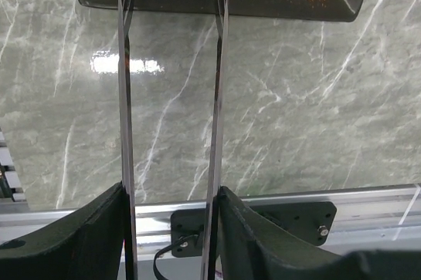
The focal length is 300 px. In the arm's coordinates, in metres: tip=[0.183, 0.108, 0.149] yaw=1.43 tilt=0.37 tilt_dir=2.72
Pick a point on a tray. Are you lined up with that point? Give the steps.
Tray: pixel (286, 5)
Where the gripper would land: (162, 94)
Error right in the image ≈ 0.093 m
Error up in the image ≈ 0.075 m
Image right, in the arm's axes = (cos(yaw), sin(yaw)) = (cos(1.43), sin(1.43)) = (0.140, 0.990)
Image up, in the arm's axes = (-sin(yaw), cos(yaw)) = (-0.990, 0.140)
Move = error right · image right + error up · image up = 0.093 · (0.140, 0.990) + 0.075 · (-0.990, 0.140) = (-0.061, 0.103) m
Goal = tip + move = (0.183, 0.108) + (-0.061, 0.103) = (0.122, 0.211) m
Distance to move = √((-0.061)² + 0.103²) = 0.120 m
Lined up (within 0.02 m)? 0.120 ≥ 0.02, so no
